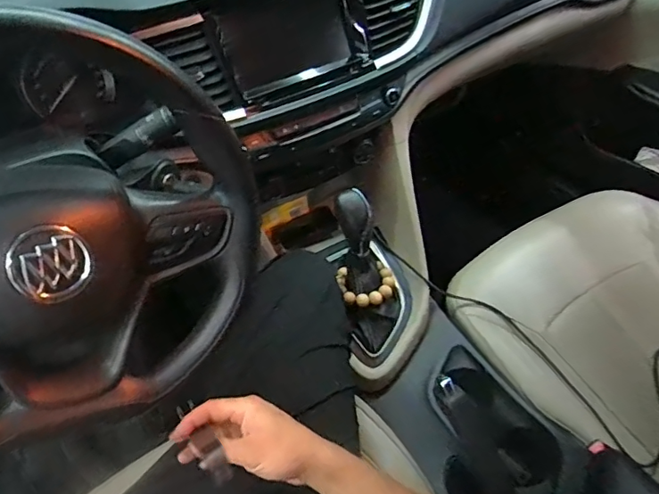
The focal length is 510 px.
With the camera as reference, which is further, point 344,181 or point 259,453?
point 344,181

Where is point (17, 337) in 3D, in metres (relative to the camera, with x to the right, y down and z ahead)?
(-0.263, 0.076, 0.421)

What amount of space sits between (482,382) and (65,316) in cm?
53.3

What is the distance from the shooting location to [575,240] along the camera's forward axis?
0.878 m

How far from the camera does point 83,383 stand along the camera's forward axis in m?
0.460

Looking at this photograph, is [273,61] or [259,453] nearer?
[259,453]

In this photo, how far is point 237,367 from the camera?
0.593m

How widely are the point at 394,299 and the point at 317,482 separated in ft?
1.071

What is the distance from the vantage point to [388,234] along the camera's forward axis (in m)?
0.827

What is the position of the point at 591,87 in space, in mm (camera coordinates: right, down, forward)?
(498, -303, 995)

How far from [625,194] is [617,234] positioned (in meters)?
0.067

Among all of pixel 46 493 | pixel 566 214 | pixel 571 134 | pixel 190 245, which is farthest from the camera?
pixel 571 134

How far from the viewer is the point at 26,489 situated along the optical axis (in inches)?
28.94

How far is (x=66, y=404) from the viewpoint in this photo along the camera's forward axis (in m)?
0.456

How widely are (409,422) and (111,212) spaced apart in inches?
19.44

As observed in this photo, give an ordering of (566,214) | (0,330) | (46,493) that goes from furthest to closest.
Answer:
(566,214)
(46,493)
(0,330)

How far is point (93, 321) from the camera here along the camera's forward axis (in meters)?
0.450

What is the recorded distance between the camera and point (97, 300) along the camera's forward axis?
17.58 inches

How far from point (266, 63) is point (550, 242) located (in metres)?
0.548

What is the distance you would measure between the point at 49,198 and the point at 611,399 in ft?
2.500

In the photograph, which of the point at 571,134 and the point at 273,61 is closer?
the point at 273,61

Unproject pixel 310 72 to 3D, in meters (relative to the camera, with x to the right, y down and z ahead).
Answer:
(-0.027, -0.245, 0.719)

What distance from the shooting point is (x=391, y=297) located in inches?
30.19
